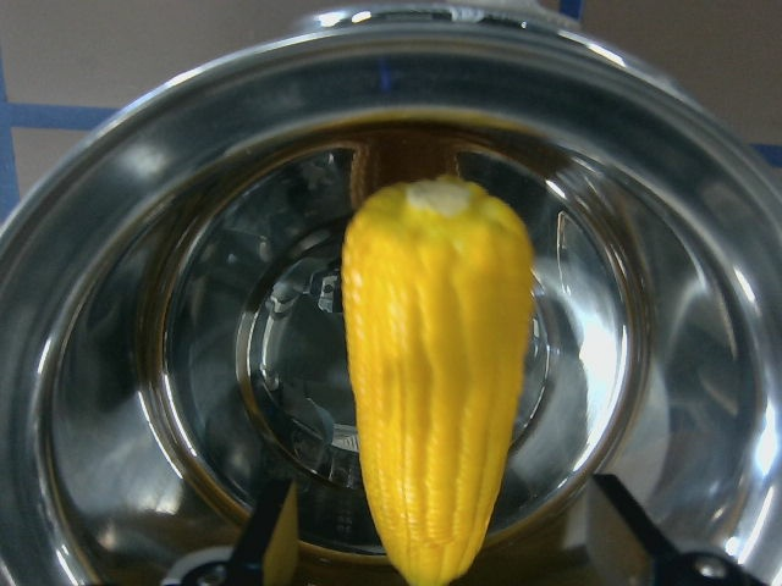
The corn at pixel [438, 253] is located 7.0 centimeters from the end effector's fingertips.
